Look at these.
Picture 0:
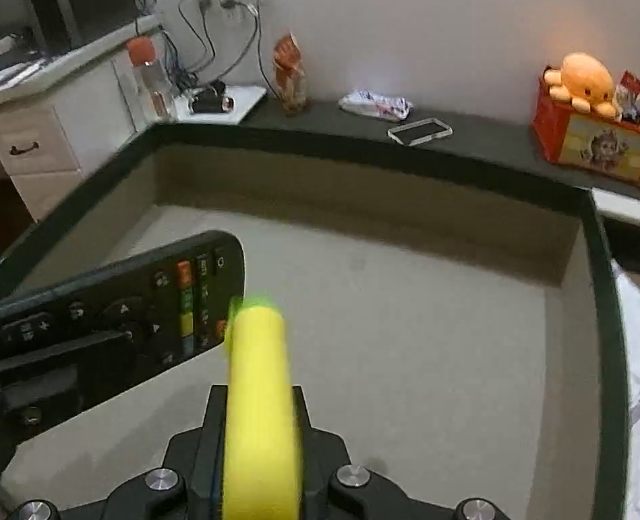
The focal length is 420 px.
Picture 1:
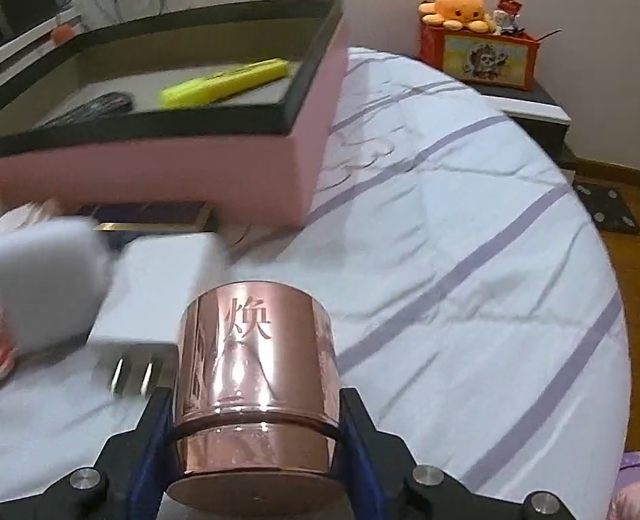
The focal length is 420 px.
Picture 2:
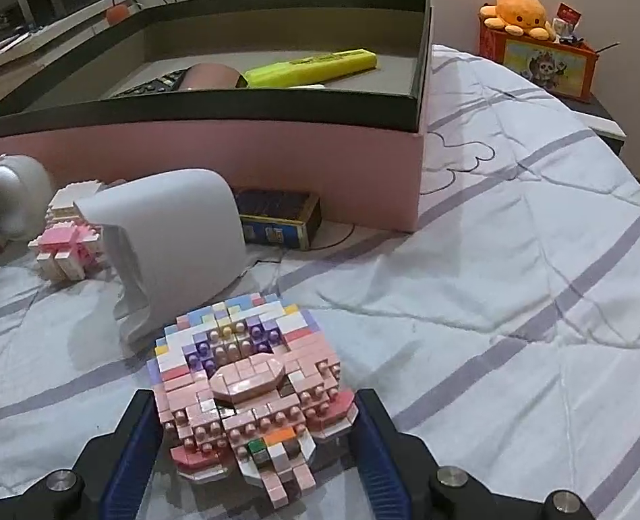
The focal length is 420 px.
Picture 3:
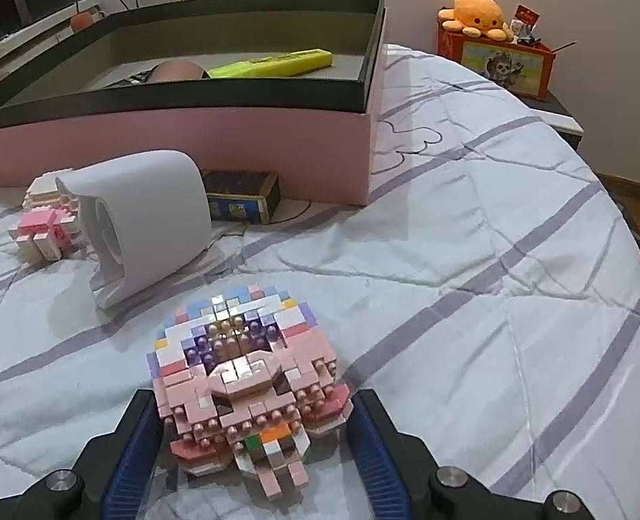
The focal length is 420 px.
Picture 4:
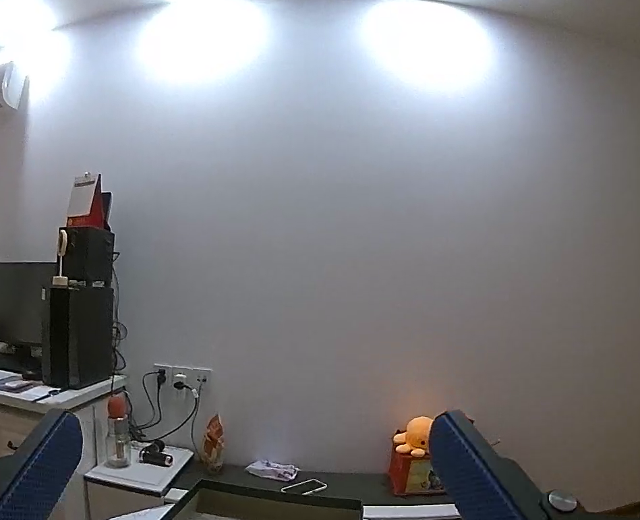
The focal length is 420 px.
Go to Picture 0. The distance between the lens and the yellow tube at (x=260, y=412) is 9 centimetres.
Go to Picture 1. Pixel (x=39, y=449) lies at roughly 11 centimetres from the camera.
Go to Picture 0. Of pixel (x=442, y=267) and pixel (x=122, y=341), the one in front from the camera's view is pixel (x=122, y=341).
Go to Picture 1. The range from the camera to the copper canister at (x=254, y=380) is 8 centimetres.
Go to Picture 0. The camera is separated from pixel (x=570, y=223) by 20 centimetres.
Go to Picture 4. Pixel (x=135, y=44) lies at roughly 169 centimetres from the camera.
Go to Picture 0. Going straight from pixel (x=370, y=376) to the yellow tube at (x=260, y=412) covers 10 centimetres.
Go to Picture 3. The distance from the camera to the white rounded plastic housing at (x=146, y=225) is 14 centimetres.
